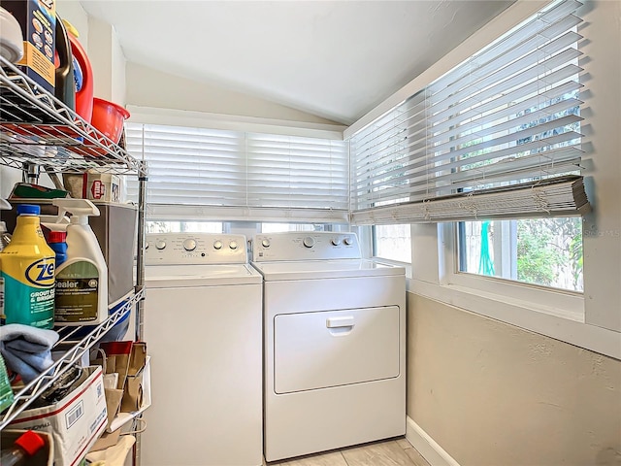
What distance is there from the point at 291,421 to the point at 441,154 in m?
1.44

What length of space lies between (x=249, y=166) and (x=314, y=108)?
631 millimetres

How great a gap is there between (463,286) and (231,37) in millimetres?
1698

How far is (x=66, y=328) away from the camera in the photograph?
78 centimetres

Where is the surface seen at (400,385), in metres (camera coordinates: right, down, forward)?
(0.48, 0.81, 1.81)

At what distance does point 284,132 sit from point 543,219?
1.68 meters

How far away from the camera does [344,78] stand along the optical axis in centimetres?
198

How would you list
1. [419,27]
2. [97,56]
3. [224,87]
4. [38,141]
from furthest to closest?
[224,87], [97,56], [419,27], [38,141]

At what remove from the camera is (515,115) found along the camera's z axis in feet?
4.13

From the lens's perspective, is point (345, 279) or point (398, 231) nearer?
point (345, 279)

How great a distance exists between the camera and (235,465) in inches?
62.1

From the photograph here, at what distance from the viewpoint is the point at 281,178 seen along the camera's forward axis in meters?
2.39

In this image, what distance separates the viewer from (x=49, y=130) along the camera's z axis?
0.75 metres

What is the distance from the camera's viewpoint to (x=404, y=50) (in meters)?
1.64

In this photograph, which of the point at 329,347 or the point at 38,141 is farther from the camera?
the point at 329,347

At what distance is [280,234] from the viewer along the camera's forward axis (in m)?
2.21

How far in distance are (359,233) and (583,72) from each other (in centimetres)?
177

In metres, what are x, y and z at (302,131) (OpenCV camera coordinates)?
(-0.06, -0.72, 2.42)

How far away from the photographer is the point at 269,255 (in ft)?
7.02

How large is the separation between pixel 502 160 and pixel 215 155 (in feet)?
5.59

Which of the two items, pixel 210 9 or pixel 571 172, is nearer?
pixel 571 172

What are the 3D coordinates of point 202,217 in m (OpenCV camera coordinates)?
(-0.71, -0.10, 2.23)

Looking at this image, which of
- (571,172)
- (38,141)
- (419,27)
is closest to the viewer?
(38,141)
